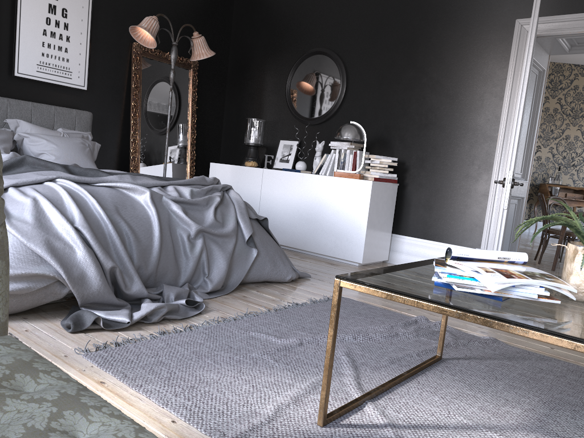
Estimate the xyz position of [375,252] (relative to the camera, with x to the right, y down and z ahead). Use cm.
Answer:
(88, 25, 531)

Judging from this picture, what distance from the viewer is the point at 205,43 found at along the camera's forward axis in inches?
231

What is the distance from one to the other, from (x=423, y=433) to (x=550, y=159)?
11.3m

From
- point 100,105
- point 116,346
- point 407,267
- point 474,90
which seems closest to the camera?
point 407,267

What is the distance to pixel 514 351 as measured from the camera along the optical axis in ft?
9.70

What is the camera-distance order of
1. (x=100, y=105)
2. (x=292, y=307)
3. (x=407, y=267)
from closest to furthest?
(x=407, y=267) → (x=292, y=307) → (x=100, y=105)

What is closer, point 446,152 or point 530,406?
point 530,406

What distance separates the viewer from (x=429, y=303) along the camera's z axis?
1.56 meters

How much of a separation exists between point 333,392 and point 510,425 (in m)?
0.71

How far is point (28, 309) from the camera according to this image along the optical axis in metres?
2.76

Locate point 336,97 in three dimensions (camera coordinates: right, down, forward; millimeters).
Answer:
(532, -1560, 6008)

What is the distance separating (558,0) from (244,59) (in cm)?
392

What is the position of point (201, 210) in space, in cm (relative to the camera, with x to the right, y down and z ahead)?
(-66, -13, 367)

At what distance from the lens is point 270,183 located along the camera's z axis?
5.87 meters

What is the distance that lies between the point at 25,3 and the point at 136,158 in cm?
191

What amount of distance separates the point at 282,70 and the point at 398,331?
4.45m

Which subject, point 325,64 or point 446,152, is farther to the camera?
point 325,64

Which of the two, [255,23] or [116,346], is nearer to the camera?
[116,346]

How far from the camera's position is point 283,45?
21.5 feet

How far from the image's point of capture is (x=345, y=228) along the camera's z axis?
5232 millimetres

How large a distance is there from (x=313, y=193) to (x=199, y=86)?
254 cm

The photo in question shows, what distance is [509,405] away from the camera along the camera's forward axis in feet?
7.18

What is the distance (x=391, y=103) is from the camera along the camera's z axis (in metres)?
5.59
